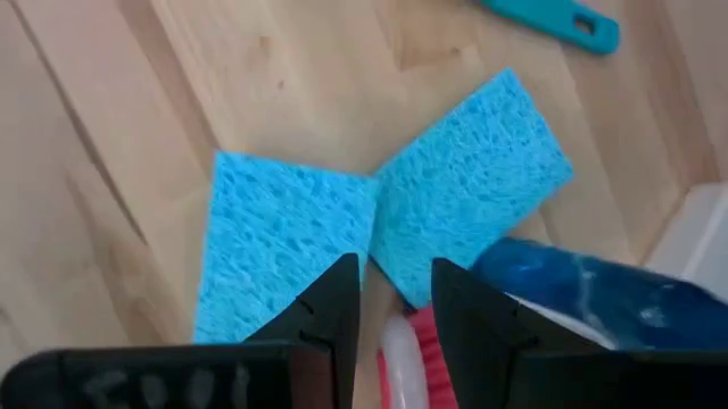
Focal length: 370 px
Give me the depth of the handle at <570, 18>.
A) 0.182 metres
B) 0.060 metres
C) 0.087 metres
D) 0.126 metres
A

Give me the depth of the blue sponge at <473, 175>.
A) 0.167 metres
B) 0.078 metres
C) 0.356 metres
A

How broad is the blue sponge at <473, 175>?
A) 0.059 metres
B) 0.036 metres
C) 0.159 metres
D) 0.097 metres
A

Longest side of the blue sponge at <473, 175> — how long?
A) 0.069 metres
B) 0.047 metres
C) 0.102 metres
C

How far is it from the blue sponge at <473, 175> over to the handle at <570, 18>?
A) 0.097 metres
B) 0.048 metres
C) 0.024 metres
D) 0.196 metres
A

